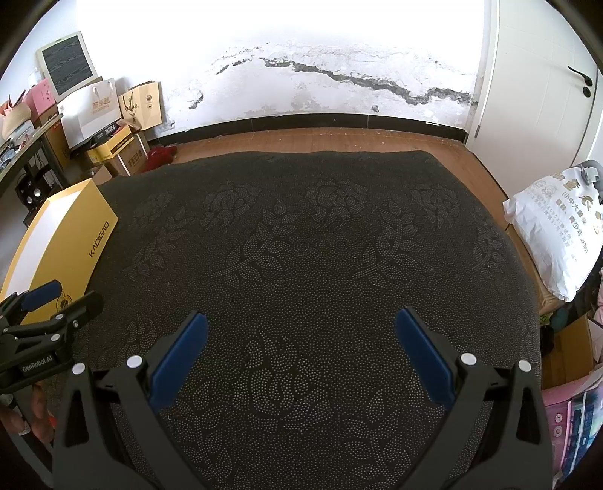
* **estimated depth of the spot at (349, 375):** 187 millimetres
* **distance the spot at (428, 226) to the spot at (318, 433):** 287 millimetres
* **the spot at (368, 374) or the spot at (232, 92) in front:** The spot at (368, 374)
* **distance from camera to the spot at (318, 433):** 155 millimetres
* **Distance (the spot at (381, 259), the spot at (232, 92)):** 1517 millimetres
